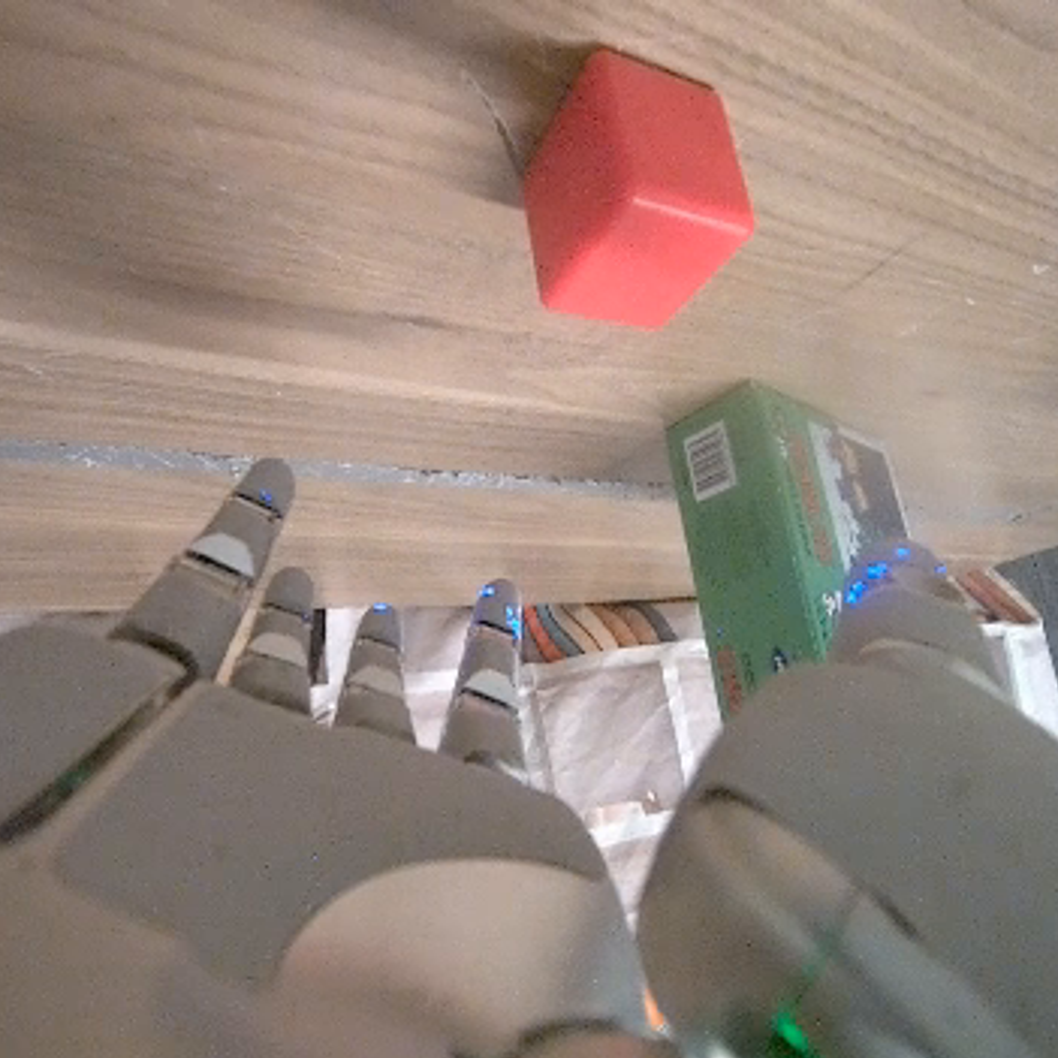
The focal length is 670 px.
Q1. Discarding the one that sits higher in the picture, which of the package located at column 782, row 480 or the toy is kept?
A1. the package

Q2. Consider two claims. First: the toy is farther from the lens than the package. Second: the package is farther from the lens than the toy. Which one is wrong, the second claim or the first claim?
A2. the first claim

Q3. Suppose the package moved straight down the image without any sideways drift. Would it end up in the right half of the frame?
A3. yes

